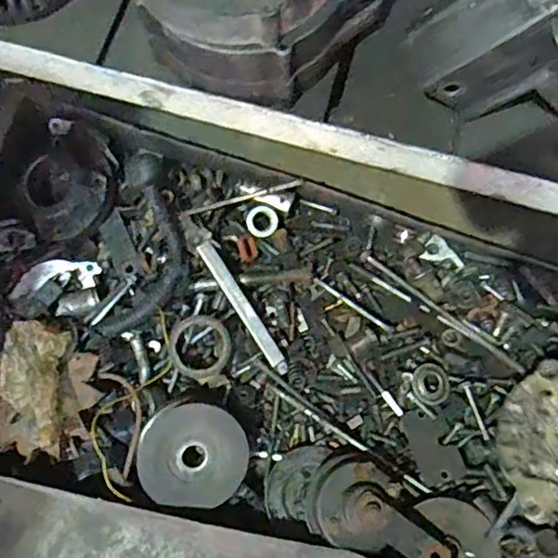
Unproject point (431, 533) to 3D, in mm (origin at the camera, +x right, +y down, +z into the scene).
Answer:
(110, 185, 419)

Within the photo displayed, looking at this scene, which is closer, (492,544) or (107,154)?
(492,544)

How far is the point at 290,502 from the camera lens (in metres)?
0.440

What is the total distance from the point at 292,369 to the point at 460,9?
11.32 inches

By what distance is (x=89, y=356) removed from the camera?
461 mm

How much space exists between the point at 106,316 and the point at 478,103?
0.324m

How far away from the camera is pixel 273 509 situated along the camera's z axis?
0.435m

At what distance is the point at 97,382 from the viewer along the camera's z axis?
0.455m

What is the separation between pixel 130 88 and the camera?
0.440 meters

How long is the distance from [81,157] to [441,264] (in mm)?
321

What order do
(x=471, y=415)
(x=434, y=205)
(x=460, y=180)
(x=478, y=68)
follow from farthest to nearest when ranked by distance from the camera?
(x=434, y=205), (x=471, y=415), (x=460, y=180), (x=478, y=68)

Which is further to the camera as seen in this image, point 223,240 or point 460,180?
point 223,240

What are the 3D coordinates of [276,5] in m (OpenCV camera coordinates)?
(-0.002, -0.164, 0.352)

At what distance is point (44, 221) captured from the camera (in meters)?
0.501

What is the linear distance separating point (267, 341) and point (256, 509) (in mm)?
129

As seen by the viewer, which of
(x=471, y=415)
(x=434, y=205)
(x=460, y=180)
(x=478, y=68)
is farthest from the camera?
(x=434, y=205)

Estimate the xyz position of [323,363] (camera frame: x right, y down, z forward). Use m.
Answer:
(0.038, 0.072, 0.491)

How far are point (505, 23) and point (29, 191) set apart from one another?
38.7cm

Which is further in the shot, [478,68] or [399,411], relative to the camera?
[399,411]

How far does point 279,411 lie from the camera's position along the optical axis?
0.477 meters

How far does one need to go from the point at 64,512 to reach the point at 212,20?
0.391 metres

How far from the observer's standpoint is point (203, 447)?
17.00 inches

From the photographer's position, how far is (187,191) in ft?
1.733
